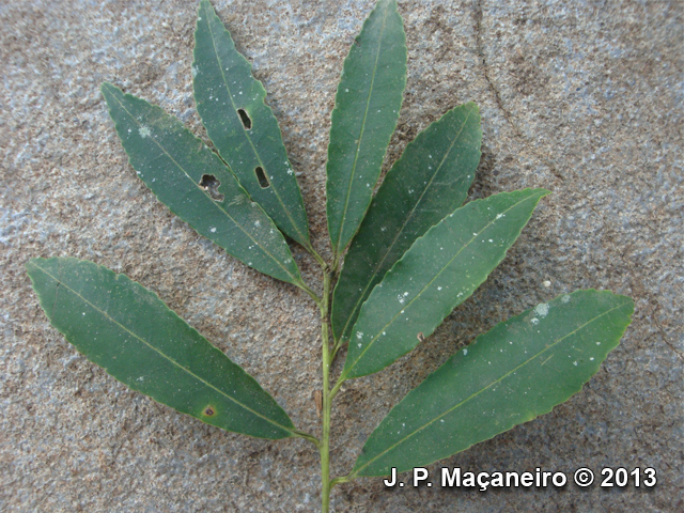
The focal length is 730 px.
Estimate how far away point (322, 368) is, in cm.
23.6
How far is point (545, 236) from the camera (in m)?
0.237
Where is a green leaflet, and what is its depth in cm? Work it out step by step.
Position in the image: (499, 382)
Edges: (352, 471), (632, 300)
Size in pixels = sqrt((632 - 352)^2 + (471 - 300)^2) = 328 px
Real size: about 9.3 cm
Distance from the camera = focal length * real size / size in pixels = 730 * 9.3 / 328 = 20.7 cm
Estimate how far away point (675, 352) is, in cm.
23.4
